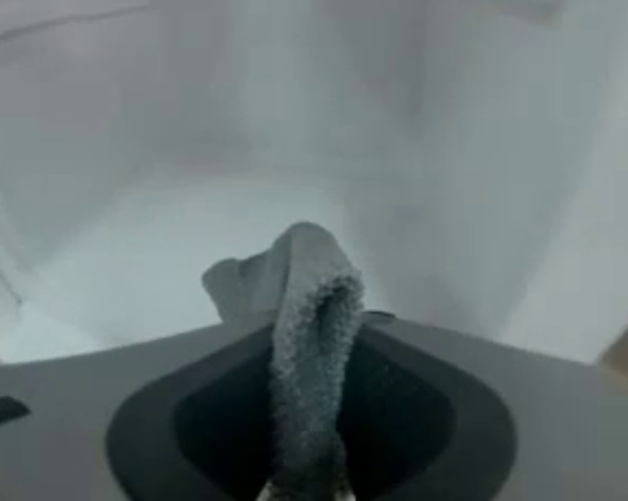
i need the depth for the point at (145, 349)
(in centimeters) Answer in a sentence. From the lens, the point at (145, 349) is about 7.9cm away.
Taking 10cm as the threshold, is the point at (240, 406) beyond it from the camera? nope
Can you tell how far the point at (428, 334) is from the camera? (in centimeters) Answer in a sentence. From where the picture was taken, the point at (428, 334) is about 9.0cm away.
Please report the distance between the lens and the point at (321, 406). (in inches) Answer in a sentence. The distance between the lens and the point at (321, 406) is 4.0in.
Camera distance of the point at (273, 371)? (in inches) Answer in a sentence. The depth of the point at (273, 371) is 3.7in.
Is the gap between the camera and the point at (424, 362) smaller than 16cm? yep
